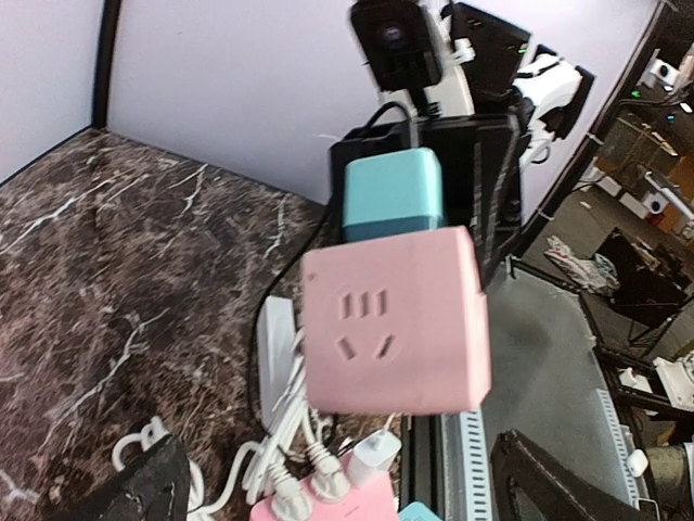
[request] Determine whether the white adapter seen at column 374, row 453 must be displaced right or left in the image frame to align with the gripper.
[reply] left
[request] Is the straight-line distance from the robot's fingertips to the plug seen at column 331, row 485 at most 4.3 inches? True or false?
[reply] false
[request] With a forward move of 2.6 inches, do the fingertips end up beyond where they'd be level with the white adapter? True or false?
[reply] false
